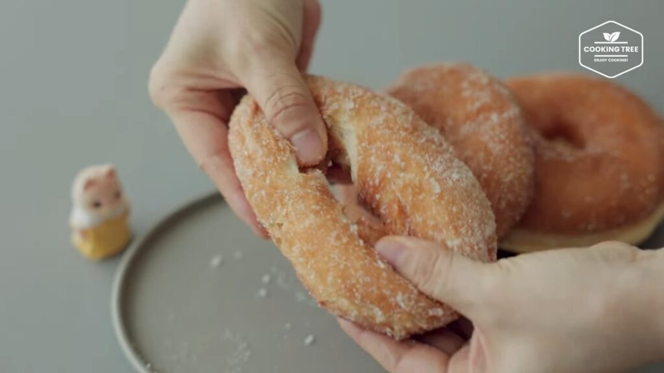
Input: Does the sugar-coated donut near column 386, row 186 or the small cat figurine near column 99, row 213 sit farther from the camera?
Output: the small cat figurine
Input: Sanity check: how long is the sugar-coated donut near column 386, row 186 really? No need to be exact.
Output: 10 cm
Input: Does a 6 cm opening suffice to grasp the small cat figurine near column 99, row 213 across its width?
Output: yes
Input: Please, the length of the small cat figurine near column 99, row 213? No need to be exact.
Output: 4 cm
